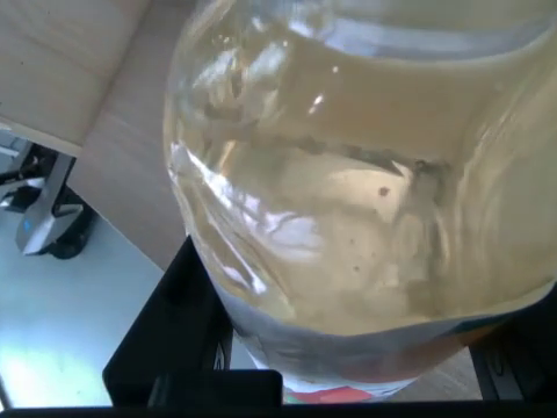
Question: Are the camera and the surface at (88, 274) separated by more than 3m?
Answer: no

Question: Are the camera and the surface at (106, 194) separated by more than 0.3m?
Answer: yes

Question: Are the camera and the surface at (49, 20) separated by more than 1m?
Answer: no

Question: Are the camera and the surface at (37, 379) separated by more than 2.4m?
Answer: no

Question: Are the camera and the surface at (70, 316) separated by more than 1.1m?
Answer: yes

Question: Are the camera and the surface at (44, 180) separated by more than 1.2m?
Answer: yes

